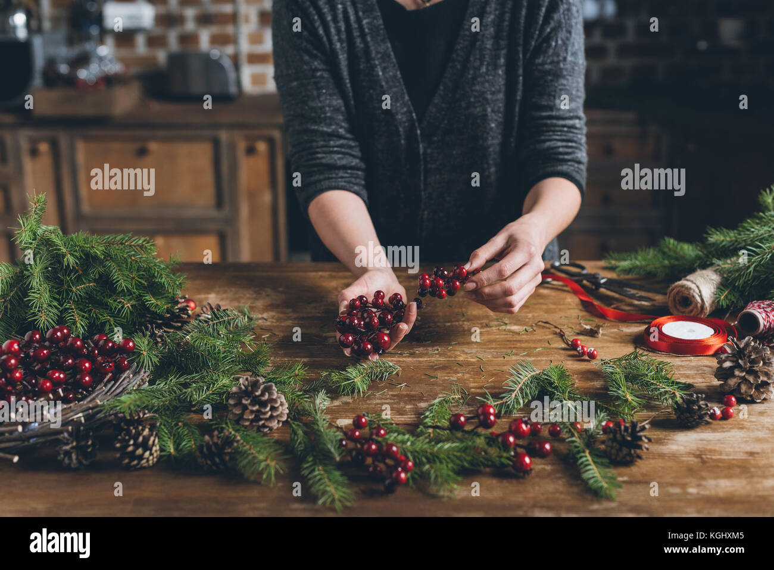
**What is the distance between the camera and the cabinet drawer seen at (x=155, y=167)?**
Maybe 2.51 m.

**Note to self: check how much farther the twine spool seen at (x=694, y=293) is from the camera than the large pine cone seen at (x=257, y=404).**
Approximately 0.22 m.

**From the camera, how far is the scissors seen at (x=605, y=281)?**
Roughly 1.34 m from the viewpoint.

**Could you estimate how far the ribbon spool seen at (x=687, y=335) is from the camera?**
The camera is 1.16 m from the ribbon spool seen at (x=687, y=335).

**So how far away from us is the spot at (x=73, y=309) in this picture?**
Approximately 1.11 m.

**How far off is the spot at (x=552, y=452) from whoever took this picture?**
Looks like 0.97 m.

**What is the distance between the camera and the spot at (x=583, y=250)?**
About 2.53 m from the camera.

